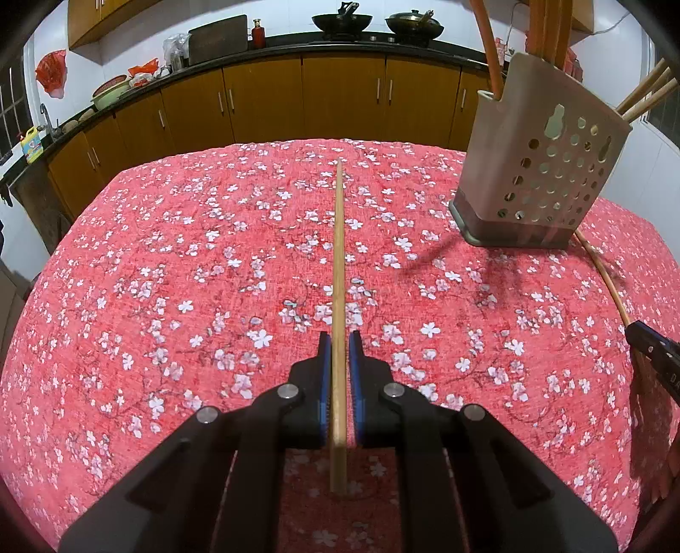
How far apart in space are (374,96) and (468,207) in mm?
1146

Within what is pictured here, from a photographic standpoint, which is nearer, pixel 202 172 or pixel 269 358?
pixel 269 358

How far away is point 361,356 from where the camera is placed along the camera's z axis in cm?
9.5

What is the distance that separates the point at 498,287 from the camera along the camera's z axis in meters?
0.151

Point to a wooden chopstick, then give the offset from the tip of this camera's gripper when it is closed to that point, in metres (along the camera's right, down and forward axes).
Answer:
[338,264], offset (0.000, -0.042, 0.016)

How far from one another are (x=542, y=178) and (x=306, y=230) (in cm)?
17.4

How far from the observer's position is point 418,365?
12.1 centimetres

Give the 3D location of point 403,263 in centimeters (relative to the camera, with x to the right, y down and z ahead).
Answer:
(4.1, -0.9, 16.3)

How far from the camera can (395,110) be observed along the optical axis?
3.468ft

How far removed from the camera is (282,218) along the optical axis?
193mm

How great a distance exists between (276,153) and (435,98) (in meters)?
1.158

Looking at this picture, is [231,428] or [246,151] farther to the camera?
[246,151]

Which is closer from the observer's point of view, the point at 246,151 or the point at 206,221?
the point at 206,221

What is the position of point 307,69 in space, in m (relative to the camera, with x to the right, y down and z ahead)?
(-0.139, -0.928, 0.885)

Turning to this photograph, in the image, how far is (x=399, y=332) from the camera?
0.437 ft

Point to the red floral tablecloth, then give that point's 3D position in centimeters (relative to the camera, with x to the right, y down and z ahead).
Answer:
(169,277), at (-11.8, 0.0, 15.5)

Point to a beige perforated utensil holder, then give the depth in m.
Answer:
[540, 169], 0.121 m

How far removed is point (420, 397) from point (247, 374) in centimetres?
8.4

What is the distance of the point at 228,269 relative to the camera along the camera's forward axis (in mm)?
160

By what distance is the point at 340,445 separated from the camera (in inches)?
3.13
